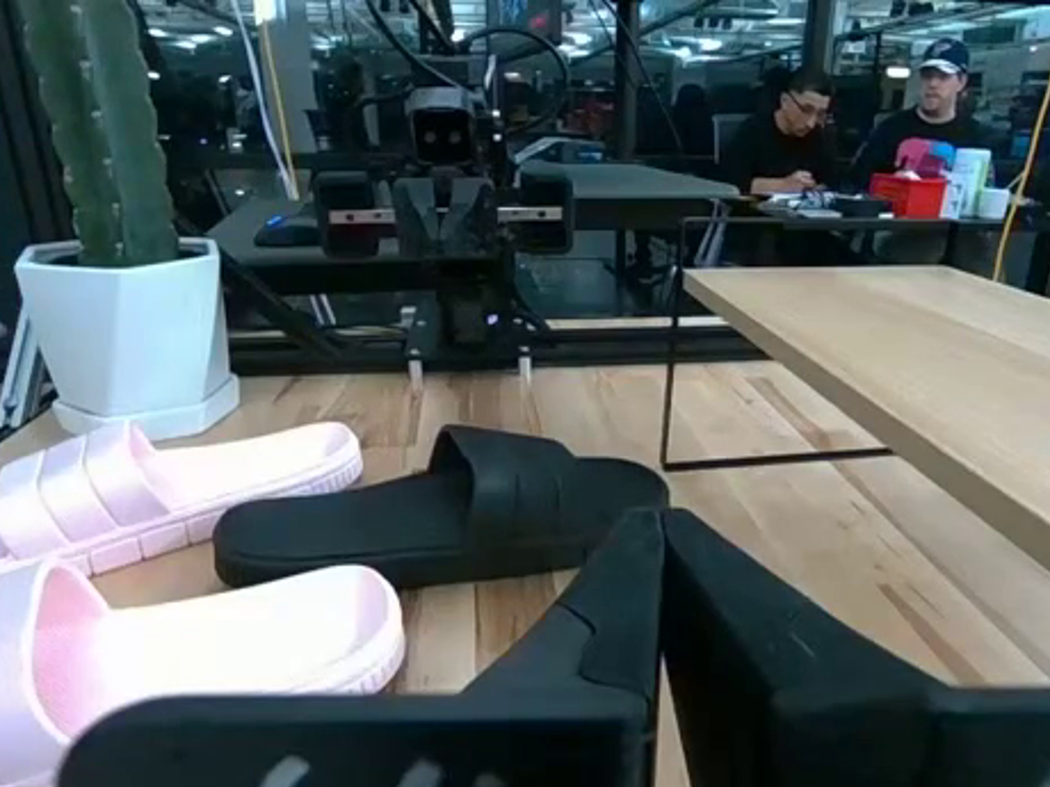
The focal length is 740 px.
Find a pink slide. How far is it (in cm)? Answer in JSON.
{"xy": [103, 500], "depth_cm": 39.7}
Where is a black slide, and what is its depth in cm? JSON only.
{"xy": [514, 505], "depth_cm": 39.9}
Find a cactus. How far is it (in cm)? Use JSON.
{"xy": [83, 42], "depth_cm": 49.6}
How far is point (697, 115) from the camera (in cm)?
333.7
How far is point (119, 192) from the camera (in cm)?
53.0
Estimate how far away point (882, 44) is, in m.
3.37
